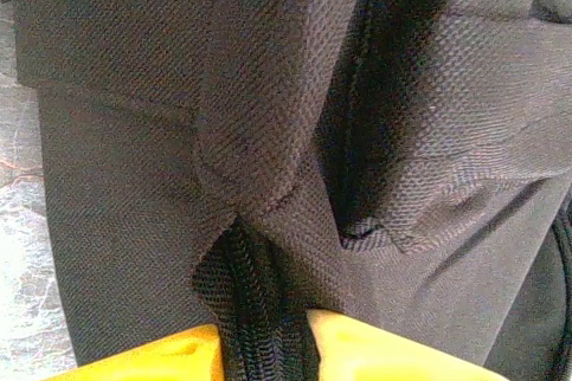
Sighting down the gripper, is the bag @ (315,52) within 2 cm of that line? Answer yes or no.
=> no
